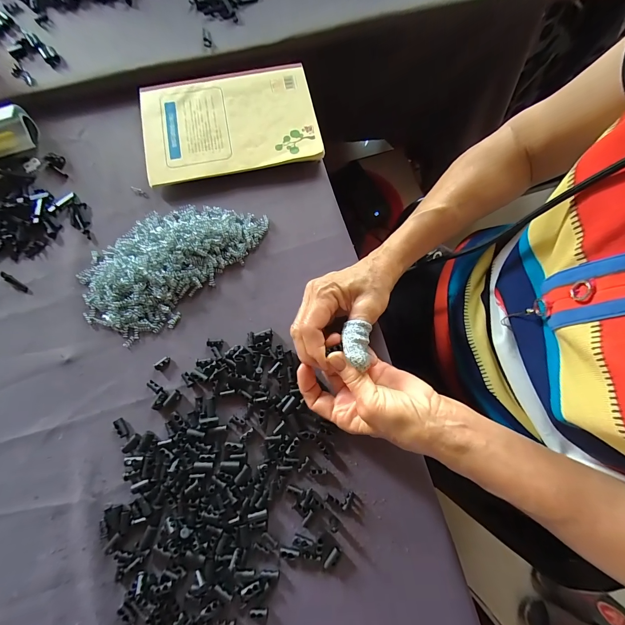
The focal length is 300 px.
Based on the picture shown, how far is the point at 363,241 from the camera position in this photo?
2.382 ft

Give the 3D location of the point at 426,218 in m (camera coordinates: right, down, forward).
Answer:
(0.114, -0.096, 0.301)

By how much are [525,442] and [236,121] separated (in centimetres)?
44.7

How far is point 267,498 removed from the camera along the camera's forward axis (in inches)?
11.22

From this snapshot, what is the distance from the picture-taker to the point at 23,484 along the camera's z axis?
0.967 ft

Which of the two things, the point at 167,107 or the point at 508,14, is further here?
the point at 508,14

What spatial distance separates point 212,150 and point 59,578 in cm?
45.7

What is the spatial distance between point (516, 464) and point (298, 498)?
0.611 feet

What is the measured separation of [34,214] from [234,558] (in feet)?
1.387

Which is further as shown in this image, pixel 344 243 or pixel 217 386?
pixel 344 243

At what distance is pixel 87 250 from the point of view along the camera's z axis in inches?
13.45

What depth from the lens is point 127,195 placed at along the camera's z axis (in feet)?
1.172

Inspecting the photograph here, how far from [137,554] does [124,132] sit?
1.529ft

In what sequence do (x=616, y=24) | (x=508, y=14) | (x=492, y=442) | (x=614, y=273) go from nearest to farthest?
1. (x=614, y=273)
2. (x=492, y=442)
3. (x=508, y=14)
4. (x=616, y=24)

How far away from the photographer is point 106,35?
0.386 meters

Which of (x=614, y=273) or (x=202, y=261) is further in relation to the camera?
(x=202, y=261)

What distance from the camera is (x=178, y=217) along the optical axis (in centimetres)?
33.9

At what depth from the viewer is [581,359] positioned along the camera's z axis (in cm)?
21.5

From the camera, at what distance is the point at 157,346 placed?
12.56 inches

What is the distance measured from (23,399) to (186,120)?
1.171ft

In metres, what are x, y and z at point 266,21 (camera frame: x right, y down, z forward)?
(-0.064, -0.397, 0.399)

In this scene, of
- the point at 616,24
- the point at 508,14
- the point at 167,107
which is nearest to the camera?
the point at 167,107

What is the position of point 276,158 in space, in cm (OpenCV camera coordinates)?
(-4.3, -18.4, 35.2)
